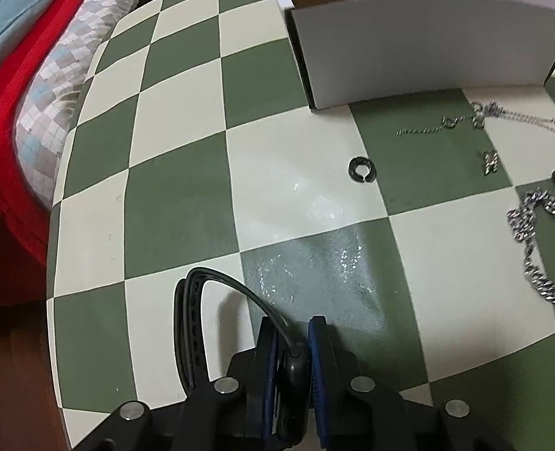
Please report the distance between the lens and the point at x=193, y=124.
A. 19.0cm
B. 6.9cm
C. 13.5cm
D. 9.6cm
A. 19.0cm

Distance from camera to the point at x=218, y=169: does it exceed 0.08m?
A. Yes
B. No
A. Yes

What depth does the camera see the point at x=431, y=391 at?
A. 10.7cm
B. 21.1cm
A. 10.7cm

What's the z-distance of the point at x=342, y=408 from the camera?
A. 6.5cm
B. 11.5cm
A. 6.5cm

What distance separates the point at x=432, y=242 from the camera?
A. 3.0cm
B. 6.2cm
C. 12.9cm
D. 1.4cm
C. 12.9cm

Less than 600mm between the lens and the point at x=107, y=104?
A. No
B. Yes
B. Yes

